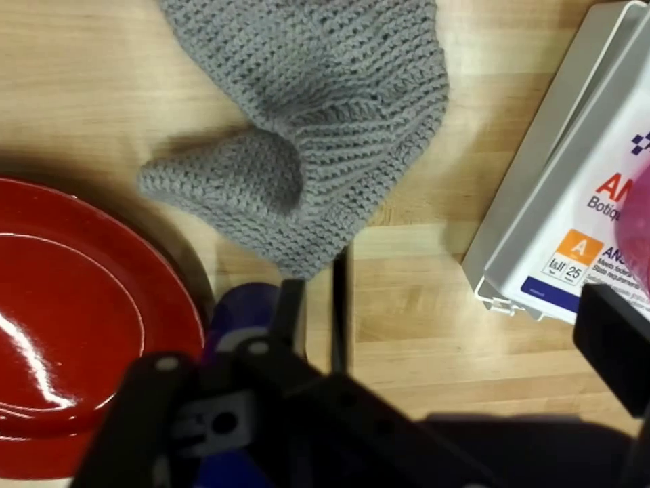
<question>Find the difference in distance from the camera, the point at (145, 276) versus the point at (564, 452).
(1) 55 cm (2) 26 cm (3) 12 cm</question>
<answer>2</answer>
